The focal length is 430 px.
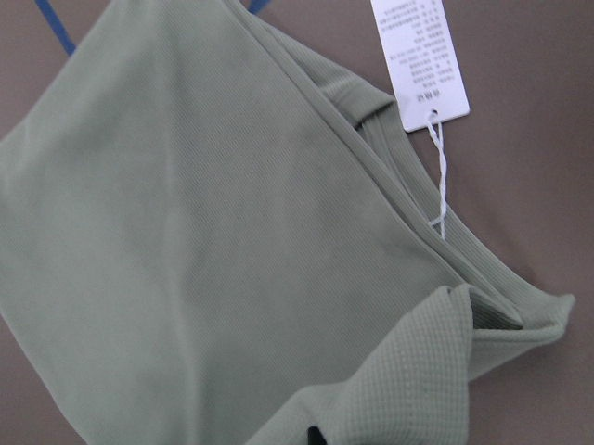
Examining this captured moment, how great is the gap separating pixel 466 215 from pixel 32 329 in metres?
0.36

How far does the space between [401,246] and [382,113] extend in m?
0.09

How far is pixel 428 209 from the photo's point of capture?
10.52 inches

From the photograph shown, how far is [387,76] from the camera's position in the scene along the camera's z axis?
0.27 metres

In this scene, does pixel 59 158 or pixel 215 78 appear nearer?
pixel 215 78

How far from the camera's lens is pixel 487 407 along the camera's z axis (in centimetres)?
26.5

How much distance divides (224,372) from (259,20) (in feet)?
0.82

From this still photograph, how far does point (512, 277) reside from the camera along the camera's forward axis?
256mm

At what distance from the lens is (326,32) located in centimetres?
28.1

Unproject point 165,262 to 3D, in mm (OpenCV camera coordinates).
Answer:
(-100, 31, 323)

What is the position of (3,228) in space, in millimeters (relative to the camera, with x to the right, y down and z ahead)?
(-252, 6, 365)

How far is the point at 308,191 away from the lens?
0.29 m

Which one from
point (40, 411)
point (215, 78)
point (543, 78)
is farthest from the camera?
point (40, 411)

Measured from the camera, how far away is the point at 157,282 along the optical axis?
1.068ft

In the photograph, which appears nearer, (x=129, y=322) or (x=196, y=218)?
(x=196, y=218)

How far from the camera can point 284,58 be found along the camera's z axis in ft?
0.94

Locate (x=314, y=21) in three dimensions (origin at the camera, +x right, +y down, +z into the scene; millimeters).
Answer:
(11, -131, 282)

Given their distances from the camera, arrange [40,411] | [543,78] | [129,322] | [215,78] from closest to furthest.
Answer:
[543,78] < [215,78] < [129,322] < [40,411]

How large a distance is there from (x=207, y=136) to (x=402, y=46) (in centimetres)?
14.5

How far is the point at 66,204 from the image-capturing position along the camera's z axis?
345 millimetres

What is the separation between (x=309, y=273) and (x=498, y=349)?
123mm

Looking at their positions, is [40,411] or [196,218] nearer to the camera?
[196,218]

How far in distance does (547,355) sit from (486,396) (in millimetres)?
44
